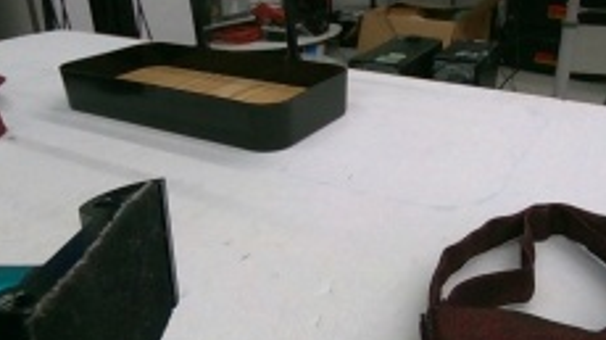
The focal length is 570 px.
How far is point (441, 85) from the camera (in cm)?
45.7
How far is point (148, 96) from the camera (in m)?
0.37
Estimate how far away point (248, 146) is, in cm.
34.4
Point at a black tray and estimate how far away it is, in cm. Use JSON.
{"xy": [254, 127], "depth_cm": 33.7}
